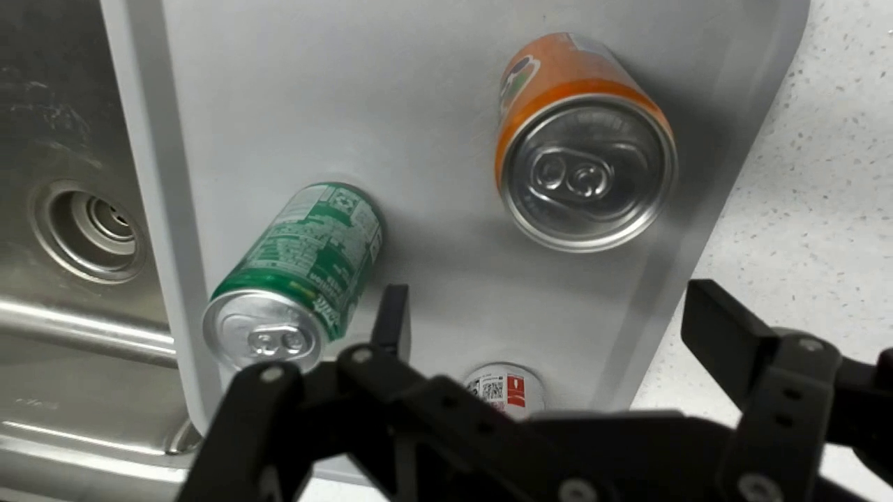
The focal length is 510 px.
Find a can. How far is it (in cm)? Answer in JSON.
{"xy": [587, 164], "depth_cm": 15.6}
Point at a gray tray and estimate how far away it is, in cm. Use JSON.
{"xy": [336, 89], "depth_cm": 25.8}
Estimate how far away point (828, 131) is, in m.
0.25
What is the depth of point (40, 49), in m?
0.41
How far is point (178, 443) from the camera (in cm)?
46.7
